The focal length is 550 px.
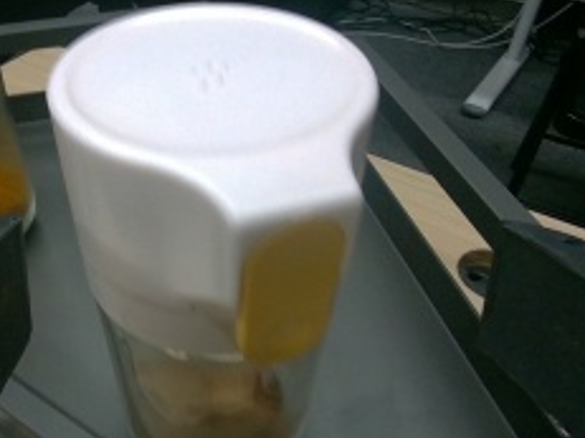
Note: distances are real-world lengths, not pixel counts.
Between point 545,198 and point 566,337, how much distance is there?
158.9cm

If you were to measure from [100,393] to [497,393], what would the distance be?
0.135 meters

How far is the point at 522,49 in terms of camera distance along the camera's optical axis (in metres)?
2.172

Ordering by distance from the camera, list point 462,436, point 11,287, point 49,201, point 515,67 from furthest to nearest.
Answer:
point 515,67 > point 49,201 > point 462,436 > point 11,287

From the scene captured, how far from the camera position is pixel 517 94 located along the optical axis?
82.90 inches

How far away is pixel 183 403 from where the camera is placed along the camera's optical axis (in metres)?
0.126

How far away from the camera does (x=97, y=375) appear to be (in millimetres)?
190

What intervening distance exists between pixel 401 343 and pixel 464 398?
0.090 feet

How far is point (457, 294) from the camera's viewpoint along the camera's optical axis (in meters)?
0.213

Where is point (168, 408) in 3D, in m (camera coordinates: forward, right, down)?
(0.130, -0.030, 0.046)

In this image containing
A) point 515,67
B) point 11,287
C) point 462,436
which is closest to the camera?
point 11,287

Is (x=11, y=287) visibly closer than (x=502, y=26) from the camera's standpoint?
Yes

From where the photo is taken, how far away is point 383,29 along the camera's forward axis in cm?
243.2

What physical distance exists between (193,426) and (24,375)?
91 millimetres

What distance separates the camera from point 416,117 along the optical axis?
26.0cm

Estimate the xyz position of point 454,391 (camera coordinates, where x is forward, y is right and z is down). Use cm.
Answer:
(20.3, 5.5, 5.9)

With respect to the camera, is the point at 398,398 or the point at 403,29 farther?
the point at 403,29

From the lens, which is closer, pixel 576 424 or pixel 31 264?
pixel 576 424

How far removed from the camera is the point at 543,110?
113.9 centimetres

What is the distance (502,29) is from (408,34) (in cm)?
36.9

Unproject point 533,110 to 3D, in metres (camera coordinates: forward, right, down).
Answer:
(2.027, 0.811, -0.376)

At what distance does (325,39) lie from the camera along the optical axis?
12.3 cm

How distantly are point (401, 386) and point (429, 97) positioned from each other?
1.960 metres
